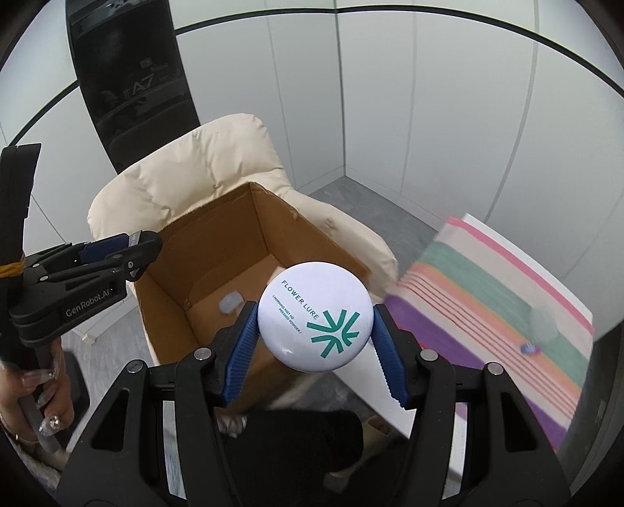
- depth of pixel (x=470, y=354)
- Looks like 327 mm.
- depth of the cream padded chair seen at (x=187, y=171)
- Looks like 485 mm.
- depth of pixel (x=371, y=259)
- Looks like 439 mm.
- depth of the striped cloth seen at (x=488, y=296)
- Looks like 391 mm.
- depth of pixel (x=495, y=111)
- Looks like 532 mm.
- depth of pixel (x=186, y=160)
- Looks like 478 mm.
